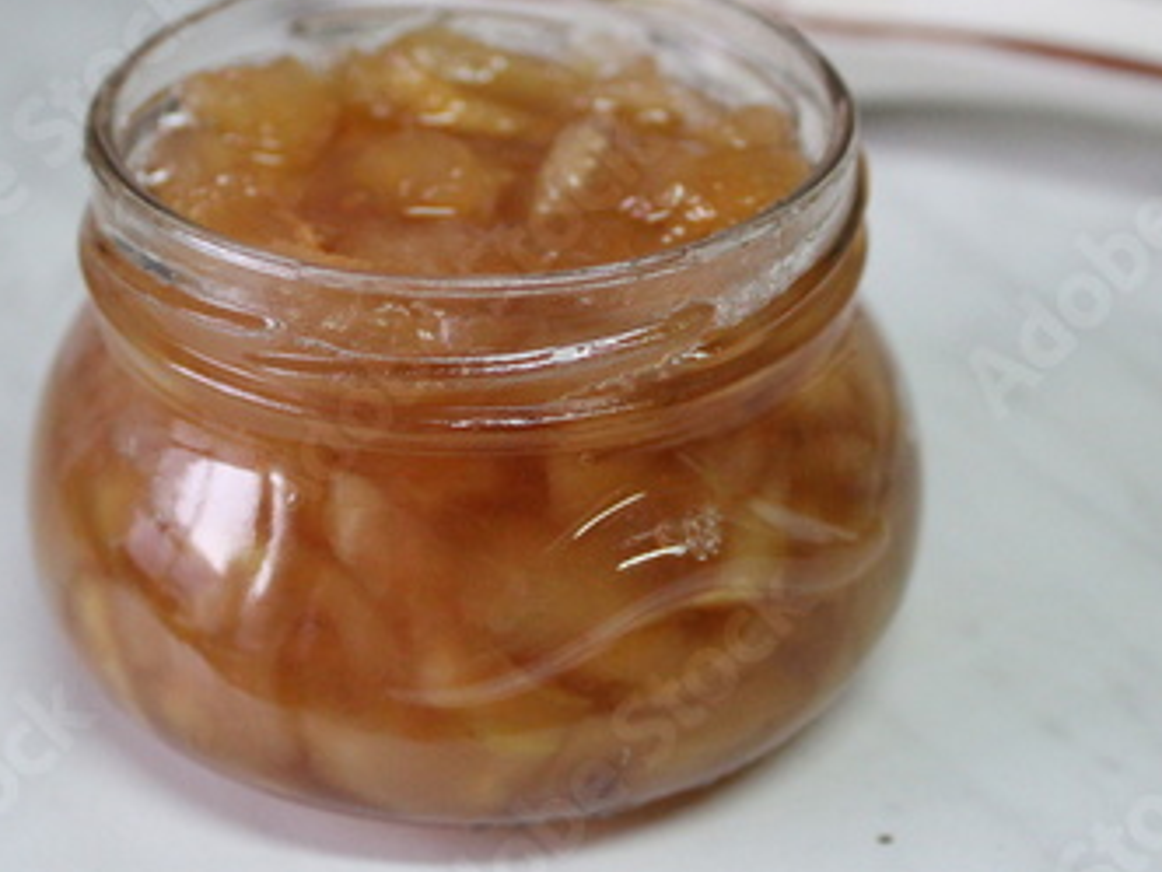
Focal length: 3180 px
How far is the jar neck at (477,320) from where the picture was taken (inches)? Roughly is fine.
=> 10
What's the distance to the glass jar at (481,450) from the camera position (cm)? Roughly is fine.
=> 25
